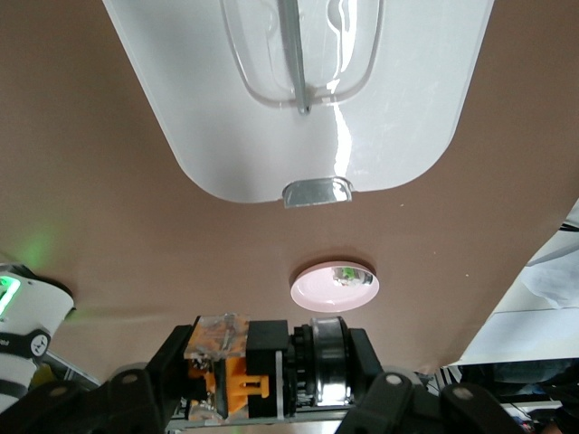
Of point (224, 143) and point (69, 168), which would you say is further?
point (69, 168)

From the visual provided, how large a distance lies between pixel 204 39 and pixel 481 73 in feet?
1.096

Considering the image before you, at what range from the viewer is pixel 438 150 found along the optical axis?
29.6 cm

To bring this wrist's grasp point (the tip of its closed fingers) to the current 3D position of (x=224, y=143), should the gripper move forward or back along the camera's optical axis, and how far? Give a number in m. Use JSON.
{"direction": "forward", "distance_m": 0.118}

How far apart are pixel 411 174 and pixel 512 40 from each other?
213mm

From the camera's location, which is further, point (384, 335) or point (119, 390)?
point (384, 335)

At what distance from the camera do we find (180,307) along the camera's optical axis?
792mm

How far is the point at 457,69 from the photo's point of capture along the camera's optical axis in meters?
0.244

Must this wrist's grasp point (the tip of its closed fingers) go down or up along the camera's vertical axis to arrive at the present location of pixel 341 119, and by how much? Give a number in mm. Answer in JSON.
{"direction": "up", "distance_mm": 140}

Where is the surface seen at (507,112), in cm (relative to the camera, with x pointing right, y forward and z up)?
(27.4, 44.2, 13.8)

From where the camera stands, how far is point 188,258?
64.9 cm

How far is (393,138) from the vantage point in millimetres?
285

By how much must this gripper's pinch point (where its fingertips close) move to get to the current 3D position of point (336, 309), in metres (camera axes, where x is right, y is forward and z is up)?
(0.108, 0.618, -0.136)

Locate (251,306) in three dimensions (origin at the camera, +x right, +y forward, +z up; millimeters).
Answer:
(-92, 797, -196)

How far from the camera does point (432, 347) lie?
102.8 cm

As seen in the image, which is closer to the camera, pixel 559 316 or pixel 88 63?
pixel 88 63

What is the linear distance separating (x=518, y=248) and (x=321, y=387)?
0.681 metres

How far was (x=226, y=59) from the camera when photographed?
0.763ft

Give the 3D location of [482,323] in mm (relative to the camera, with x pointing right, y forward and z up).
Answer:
(501, 917, -270)

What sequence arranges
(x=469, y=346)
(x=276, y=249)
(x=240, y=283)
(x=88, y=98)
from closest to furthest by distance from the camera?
(x=88, y=98), (x=276, y=249), (x=240, y=283), (x=469, y=346)

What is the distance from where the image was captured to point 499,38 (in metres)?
0.375

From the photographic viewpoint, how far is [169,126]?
0.269 m

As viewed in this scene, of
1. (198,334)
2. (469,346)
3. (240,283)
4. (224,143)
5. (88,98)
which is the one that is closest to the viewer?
(198,334)

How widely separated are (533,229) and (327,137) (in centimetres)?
53.6

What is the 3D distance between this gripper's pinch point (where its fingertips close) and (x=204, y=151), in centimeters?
18.2

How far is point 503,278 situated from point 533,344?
1.660 ft

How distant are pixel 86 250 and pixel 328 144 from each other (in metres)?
0.533
